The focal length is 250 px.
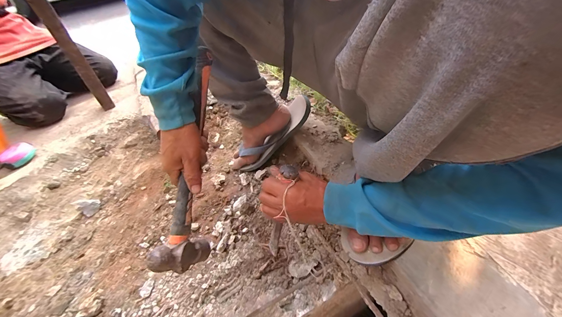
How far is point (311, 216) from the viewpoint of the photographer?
0.372m

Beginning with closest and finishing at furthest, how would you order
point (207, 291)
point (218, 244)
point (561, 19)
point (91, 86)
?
1. point (561, 19)
2. point (207, 291)
3. point (218, 244)
4. point (91, 86)

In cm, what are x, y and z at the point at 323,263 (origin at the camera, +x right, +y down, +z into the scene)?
(8.4, 20.8, 49.5)

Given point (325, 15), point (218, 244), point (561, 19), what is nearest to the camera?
point (561, 19)

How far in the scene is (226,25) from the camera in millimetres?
443

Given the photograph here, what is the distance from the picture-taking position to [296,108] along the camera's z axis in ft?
1.989

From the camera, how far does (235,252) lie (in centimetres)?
52.7

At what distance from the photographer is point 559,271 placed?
344 millimetres

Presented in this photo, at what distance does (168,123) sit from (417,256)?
41.0cm

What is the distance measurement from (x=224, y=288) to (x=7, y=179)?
71.2 centimetres

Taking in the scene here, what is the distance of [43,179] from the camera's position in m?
0.720

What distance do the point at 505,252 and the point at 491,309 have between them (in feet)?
0.305

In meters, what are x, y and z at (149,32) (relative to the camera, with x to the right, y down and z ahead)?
(-0.170, -0.162, 0.323)

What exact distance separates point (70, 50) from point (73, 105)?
29.0 centimetres

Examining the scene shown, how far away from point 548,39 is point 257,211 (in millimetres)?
546

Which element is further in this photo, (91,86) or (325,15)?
(91,86)

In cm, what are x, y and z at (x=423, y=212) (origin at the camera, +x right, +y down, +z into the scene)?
(17.0, 6.4, 30.0)

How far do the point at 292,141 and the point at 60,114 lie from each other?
0.906 meters

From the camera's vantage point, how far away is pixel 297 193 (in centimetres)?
35.8

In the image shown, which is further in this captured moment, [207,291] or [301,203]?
[207,291]

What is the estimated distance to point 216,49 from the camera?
493 mm

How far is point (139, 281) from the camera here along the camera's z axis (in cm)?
52.1

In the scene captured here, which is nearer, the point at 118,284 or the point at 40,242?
the point at 118,284
